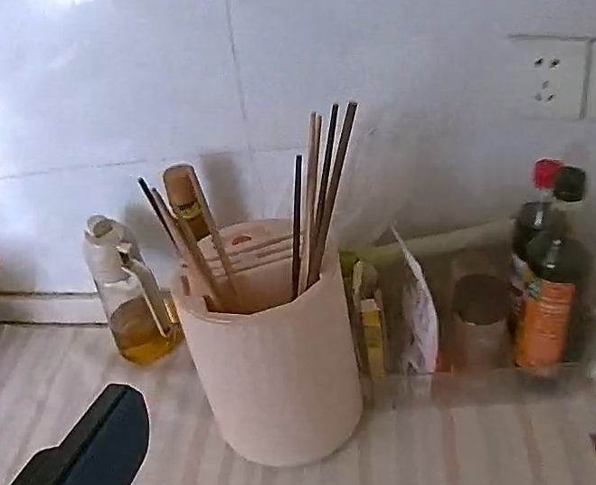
What's the depth of the spot at pixel x=534, y=35 in this frame? 48.2 centimetres
Assess if the spot at pixel x=209, y=363 is at a larger distance from the camera than the spot at pixel x=134, y=452. yes
The spot at pixel x=125, y=6 and the spot at pixel x=508, y=432: distance? 58.1 centimetres
